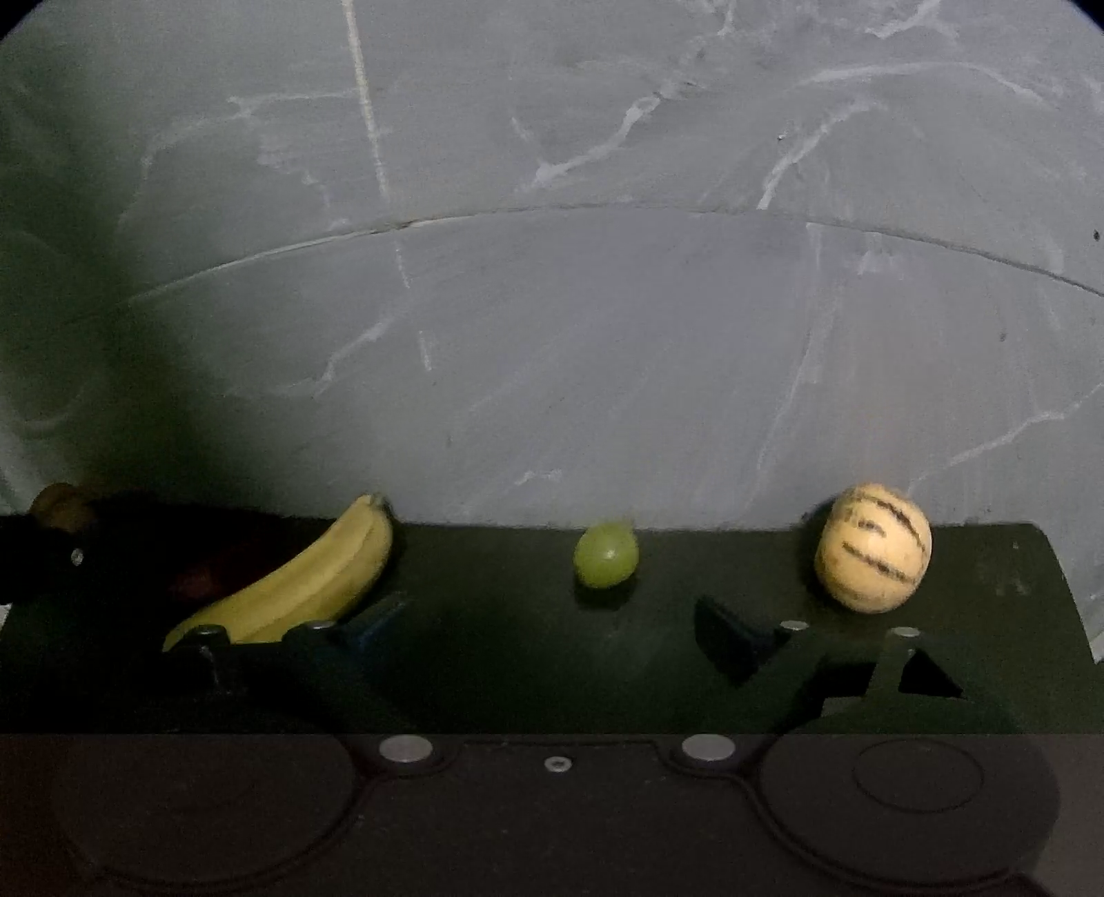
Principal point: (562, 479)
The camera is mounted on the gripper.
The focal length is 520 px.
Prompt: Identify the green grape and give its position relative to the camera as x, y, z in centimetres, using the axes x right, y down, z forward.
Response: (1.8, 3.0, 20.7)

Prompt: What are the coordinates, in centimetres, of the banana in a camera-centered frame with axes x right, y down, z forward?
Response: (-10.3, 4.4, 18.7)

